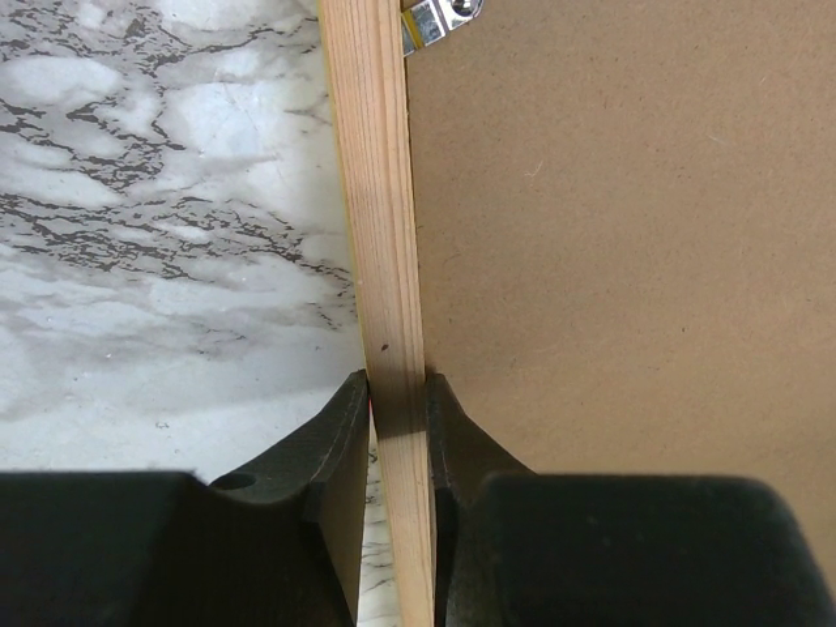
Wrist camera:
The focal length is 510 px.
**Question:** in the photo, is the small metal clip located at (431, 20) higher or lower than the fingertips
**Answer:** higher

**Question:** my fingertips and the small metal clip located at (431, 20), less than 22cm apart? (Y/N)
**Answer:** Y

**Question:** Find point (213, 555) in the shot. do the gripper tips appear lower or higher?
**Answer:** higher

